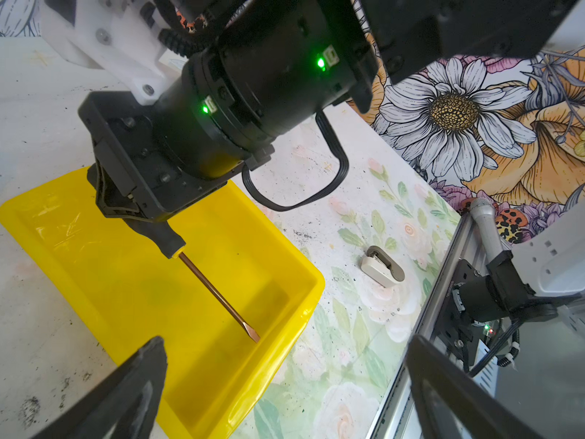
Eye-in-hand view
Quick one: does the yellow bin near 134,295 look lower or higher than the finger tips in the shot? higher
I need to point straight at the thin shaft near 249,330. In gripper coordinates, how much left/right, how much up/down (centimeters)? 3.5 centimeters to the left; 10.5 centimeters down
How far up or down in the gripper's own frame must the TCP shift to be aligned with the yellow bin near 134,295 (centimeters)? 10.1 centimeters down
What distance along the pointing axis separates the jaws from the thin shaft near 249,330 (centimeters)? approx. 9.7 centimeters
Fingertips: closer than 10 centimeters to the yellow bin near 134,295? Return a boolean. false
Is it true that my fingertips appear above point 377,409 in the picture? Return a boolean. true
